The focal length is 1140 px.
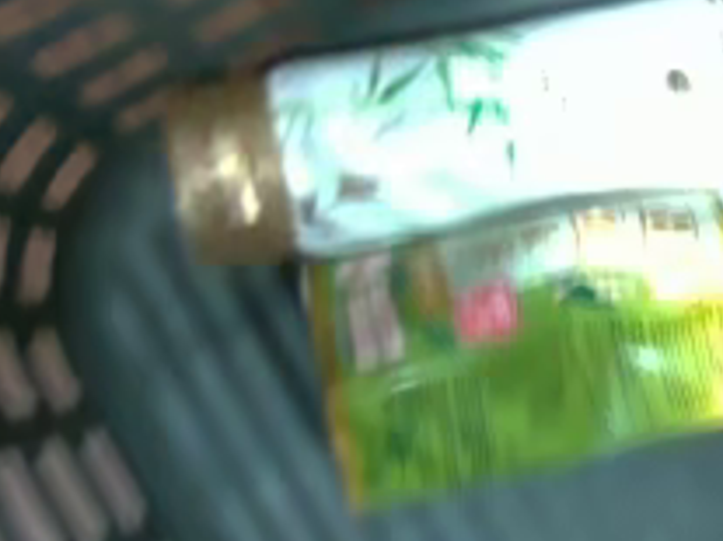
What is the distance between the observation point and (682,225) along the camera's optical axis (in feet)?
0.922

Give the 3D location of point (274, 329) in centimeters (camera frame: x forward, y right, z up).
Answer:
(33.7, -2.3, -1.7)

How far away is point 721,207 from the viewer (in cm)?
28.7

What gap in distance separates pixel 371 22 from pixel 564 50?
58 millimetres

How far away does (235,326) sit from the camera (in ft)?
1.111

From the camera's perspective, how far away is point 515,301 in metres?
0.277

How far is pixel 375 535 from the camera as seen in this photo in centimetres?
32.8

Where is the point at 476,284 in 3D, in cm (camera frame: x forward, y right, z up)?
(27.9, 2.9, -0.3)

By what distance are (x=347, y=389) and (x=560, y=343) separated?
0.174 feet

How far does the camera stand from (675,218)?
0.928ft

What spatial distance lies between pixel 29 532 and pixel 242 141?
0.103 metres

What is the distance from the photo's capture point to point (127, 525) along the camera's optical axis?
0.304 metres

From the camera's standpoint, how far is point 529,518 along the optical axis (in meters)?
0.323

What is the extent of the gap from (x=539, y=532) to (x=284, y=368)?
3.42 inches

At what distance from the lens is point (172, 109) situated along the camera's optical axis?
0.304 meters

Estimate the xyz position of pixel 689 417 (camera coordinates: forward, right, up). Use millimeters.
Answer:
(285, 85, -38)
